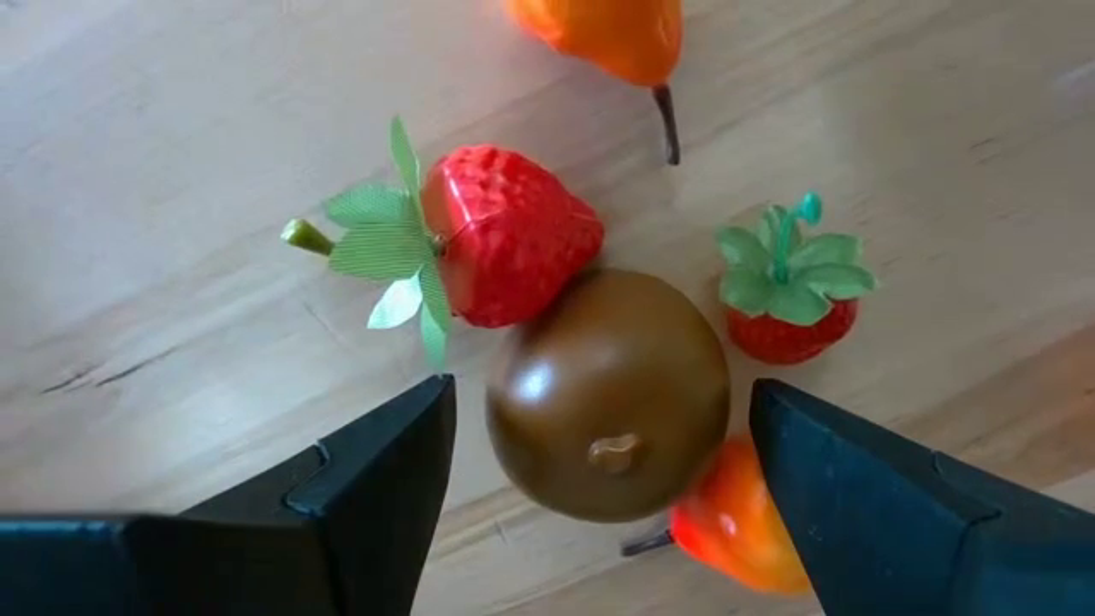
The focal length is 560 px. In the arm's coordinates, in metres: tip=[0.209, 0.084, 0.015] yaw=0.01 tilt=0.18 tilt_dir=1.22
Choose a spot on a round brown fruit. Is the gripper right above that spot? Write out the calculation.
Round brown fruit: at (608, 394)
Going straight down, the gripper lands at: (602, 409)
Error right in the picture ≈ -0.001 m
Error up in the picture ≈ 0.008 m
Picture right, in the arm's axes = (cos(yaw), sin(yaw)) = (cos(0.01), sin(0.01)) = (1.000, 0.010)
Picture up, in the arm's axes = (-sin(yaw), cos(yaw)) = (-0.010, 1.000)
Move = error right × picture right + error up × picture up = -0.001 × (1.000, 0.010) + 0.008 × (-0.010, 1.000) = (-0.001, 0.008) m
New position = tip + move = (0.209, 0.084) + (-0.001, 0.008) = (0.208, 0.092) m
Length of the move = √((-0.001)² + 0.008²) = 0.008 m
Lined up (within 0.02 m)? 0.008 < 0.02, so yes
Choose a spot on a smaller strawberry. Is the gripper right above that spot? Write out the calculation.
Smaller strawberry: at (787, 300)
Going straight down, the gripper lands at: (602, 409)
Error right in the picture ≈ 0.032 m
Error up in the picture ≈ 0.023 m
Picture right, in the arm's axes = (cos(yaw), sin(yaw)) = (cos(0.01), sin(0.01)) = (1.000, 0.010)
Picture up, in the arm's axes = (-sin(yaw), cos(yaw)) = (-0.010, 1.000)
Move = error right × picture right + error up × picture up = 0.032 × (1.000, 0.010) + 0.023 × (-0.010, 1.000) = (0.032, 0.023) m
New position = tip + move = (0.209, 0.084) + (0.032, 0.023) = (0.241, 0.107) m
Length of the move = √(0.032² + 0.023²) = 0.039 m
Lined up (within 0.02 m)? 0.039 ≥ 0.02, so no
